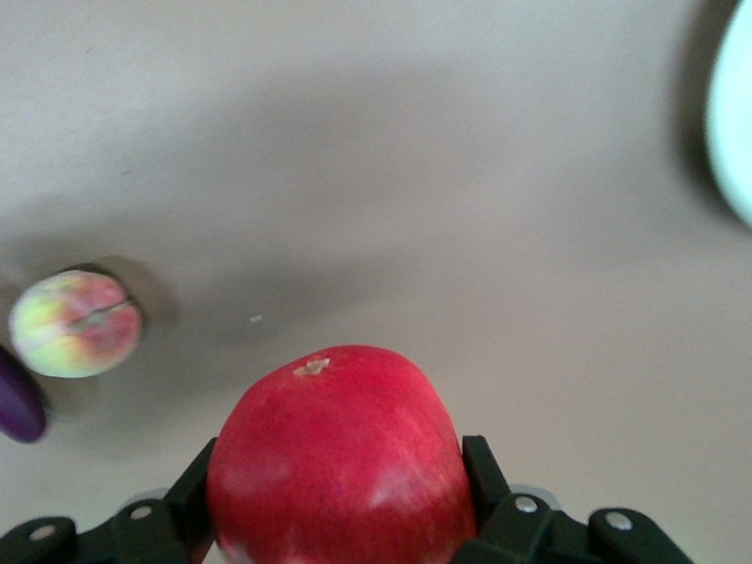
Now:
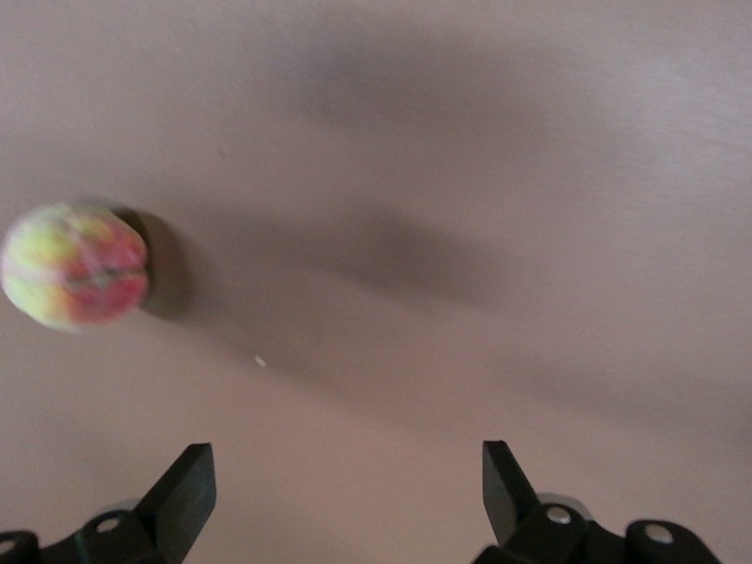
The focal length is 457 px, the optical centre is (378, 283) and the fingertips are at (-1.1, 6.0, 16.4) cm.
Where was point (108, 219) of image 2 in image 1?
[76, 273]
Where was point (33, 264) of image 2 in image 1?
[36, 329]
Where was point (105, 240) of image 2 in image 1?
[82, 288]
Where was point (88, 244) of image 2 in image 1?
[70, 295]
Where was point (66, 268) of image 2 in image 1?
[62, 318]
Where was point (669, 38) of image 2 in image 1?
out of view
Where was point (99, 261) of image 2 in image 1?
[86, 305]
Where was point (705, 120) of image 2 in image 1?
out of view
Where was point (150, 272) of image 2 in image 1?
[133, 300]
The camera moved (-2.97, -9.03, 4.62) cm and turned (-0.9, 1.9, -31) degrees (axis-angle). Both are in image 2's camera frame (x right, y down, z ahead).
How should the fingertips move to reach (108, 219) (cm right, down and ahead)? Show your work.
Match in image 1: (76, 273)
Lens distortion: small
Without the rotation = (76, 273) rotated by (0.9, -1.9, 31) degrees = (105, 104)
Parallax in y = 104 - 219 = -115 px
Pixels from centre = 104 - 283 = -179 px
Depth = (focal length * move down - pixels from centre * move ahead) / parallax = (457 * (-9.03) - (-179) * 4.62) / (-115) = (-4126.71 - (-826.98)) / (-115) = -3299.73 / (-115) = 28.7 cm
Right of the camera ≈ -17.2 cm
Down from the camera ≈ -4.1 cm
Offset = (right, down, depth) - fingertips = (-17.2, -4.1, 28.7) - (-1.1, 6.0, 16.4) = (-16.1, -10.1, 12.3) cm
Between the fingers? no
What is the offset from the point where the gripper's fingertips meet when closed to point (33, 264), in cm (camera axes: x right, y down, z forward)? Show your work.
Match in image 1: (36, 329)
Lens distortion: small
Without the rotation = (36, 329) rotated by (0.9, -1.9, 31) degrees = (40, 132)
Parallax in y = 132 - 264 = -132 px
Pixels from centre = 132 - 283 = -151 px
Depth = (focal length * move down - pixels from centre * move ahead) / parallax = (457 * (-9.03) - (-151) * 4.62) / (-132) = (-4126.71 - (-697.62)) / (-132) = -3429.09 / (-132) = 26.0 cm
Right of the camera ≈ -20.0 cm
Down from the camera ≈ -1.1 cm
Offset = (right, down, depth) - fingertips = (-20.0, -1.1, 26.0) - (-1.1, 6.0, 16.4) = (-18.9, -7.1, 9.6) cm
Between the fingers? no
